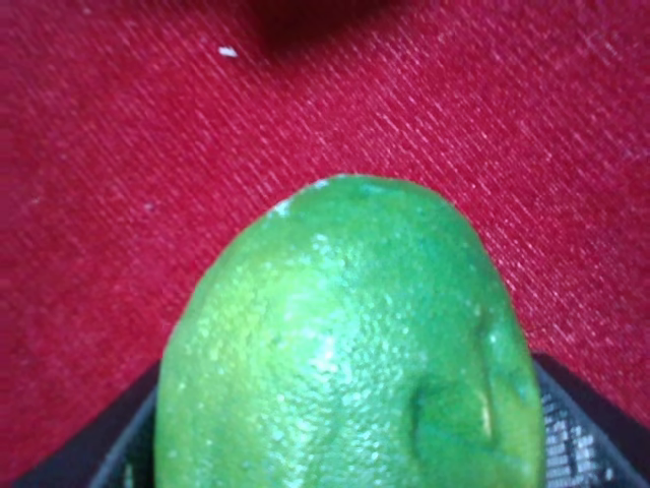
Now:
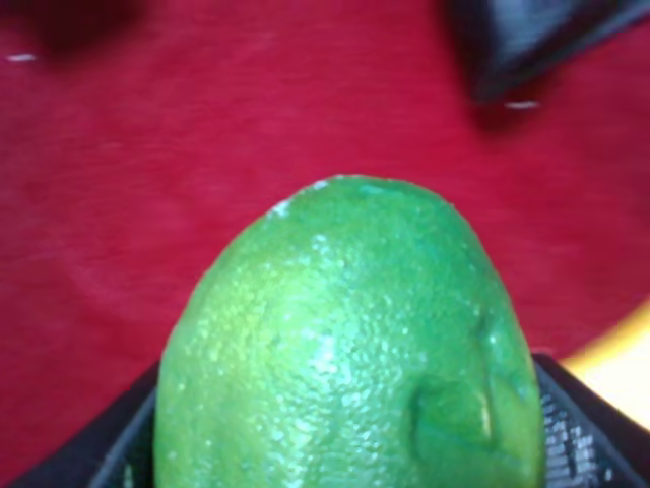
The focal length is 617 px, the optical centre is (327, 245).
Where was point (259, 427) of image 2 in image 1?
moved
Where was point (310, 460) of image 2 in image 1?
moved
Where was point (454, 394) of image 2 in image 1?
moved
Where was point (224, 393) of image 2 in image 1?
moved
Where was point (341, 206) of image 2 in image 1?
moved
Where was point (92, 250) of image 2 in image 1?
hidden
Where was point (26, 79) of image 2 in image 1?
[238, 83]
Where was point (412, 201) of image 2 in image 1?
moved
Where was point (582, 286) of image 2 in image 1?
out of view
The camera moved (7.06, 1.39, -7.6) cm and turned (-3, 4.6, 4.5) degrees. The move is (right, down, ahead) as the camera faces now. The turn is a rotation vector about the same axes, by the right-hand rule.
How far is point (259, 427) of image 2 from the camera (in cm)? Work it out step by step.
In image 1: it moved, so can't triangulate
Depth ≈ 7.9 cm
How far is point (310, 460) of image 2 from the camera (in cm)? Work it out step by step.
In image 1: it moved, so can't triangulate
Depth ≈ 7.7 cm
